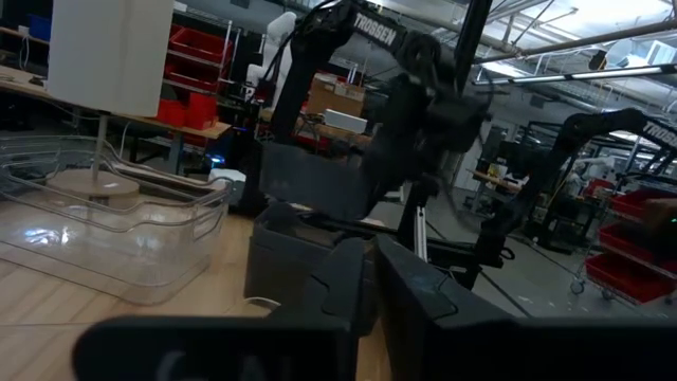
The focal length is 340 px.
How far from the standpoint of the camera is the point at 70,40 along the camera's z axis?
19.52 inches

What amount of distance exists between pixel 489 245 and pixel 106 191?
0.837 m

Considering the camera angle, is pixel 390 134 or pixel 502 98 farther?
pixel 502 98

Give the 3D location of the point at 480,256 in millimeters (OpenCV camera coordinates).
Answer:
(360, 162, 881)

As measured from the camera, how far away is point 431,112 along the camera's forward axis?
0.476 metres

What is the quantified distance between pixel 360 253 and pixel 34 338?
0.351 meters

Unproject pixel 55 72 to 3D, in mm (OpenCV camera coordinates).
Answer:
(-427, -182, 506)

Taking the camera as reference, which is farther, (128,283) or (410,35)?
(410,35)

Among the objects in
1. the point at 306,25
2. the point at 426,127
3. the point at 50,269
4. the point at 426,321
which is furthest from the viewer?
the point at 306,25

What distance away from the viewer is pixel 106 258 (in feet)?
1.392

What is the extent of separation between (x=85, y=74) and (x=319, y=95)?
76.06 inches

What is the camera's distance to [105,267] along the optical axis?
40.8cm

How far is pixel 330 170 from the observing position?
51.0cm

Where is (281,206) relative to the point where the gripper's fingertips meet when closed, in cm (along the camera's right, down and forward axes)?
(-10.3, 0.1, 42.6)

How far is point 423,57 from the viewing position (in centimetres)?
47.9

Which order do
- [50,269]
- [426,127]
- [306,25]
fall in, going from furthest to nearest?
[306,25], [426,127], [50,269]

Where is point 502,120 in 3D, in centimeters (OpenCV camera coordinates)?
(236.4, -108.1, 498.3)

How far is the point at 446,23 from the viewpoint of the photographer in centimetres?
446.1

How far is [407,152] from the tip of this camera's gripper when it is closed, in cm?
40.6

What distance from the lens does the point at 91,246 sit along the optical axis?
17.39 inches

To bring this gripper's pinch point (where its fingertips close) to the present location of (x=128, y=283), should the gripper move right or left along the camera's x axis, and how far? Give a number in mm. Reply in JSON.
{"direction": "left", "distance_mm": 254}

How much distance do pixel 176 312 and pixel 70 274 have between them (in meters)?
0.128

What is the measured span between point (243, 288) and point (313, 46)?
1.448 feet

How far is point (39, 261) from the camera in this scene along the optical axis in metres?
0.385

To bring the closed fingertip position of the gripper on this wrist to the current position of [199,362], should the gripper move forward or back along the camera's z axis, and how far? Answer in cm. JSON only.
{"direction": "back", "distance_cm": 7.5}

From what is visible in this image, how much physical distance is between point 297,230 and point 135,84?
1.161 ft

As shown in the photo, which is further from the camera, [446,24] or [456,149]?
[446,24]
